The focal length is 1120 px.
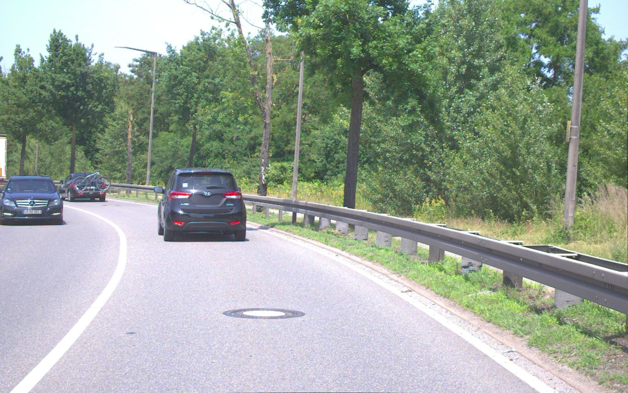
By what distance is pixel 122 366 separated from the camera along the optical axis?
28.7 feet

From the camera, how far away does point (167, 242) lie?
921 inches

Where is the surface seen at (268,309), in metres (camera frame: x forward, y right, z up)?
(12.27, -0.47, -1.28)

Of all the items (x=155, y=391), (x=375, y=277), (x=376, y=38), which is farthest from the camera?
(x=376, y=38)

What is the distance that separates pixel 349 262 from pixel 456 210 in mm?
17489

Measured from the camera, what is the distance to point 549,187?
31503 millimetres

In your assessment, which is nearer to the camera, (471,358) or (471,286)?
(471,358)

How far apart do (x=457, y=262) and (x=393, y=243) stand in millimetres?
4265

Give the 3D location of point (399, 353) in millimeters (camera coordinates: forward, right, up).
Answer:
(9319, 727, -1327)

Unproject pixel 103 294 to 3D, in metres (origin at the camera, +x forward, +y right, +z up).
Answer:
(13.73, -2.55, -1.24)

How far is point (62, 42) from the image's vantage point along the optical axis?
72.3 m

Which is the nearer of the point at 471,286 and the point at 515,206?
the point at 471,286

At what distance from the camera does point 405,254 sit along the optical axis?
1824cm

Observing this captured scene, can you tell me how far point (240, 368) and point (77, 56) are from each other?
212 ft

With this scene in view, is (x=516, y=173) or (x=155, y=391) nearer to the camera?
(x=155, y=391)

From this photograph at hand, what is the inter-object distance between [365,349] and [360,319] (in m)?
1.91

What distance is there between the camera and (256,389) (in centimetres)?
780

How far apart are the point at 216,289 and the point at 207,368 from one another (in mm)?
5598

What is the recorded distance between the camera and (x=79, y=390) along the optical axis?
25.4ft

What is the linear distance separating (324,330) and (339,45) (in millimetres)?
14985

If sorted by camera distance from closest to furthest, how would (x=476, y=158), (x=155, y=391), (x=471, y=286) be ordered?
1. (x=155, y=391)
2. (x=471, y=286)
3. (x=476, y=158)

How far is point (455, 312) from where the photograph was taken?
11812mm

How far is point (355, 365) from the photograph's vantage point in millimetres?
8806
